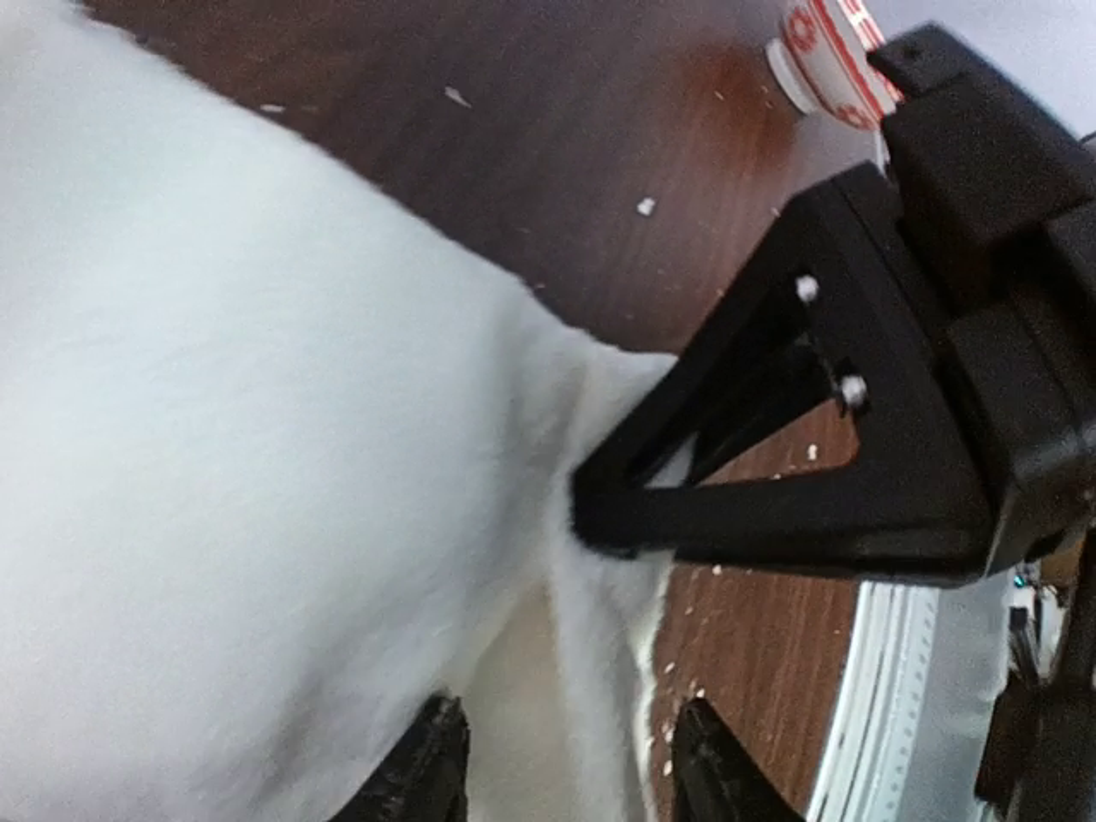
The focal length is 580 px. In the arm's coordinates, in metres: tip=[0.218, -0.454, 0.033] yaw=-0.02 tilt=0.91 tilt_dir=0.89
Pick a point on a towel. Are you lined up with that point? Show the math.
Towel: at (298, 428)
Spot straight below the gripper: (486, 698)
Gap right in the picture ~ -0.044 m
Gap up in the picture ~ 0.052 m
Picture right, in the arm's axes = (cos(yaw), sin(yaw)) = (cos(-0.02), sin(-0.02)) = (1.000, -0.020)
Picture up, in the arm's axes = (-sin(yaw), cos(yaw)) = (0.020, 1.000)
Move = gap right * picture right + gap up * picture up = -0.044 * (1.000, -0.020) + 0.052 * (0.020, 1.000) = (-0.043, 0.053) m
Target = tip + move = (0.218, -0.454) + (-0.043, 0.053) = (0.175, -0.401) m
Distance to move = sqrt((-0.043)**2 + 0.053**2) = 0.068 m
Lined up (within 0.02 m)? 0.068 >= 0.02, so no
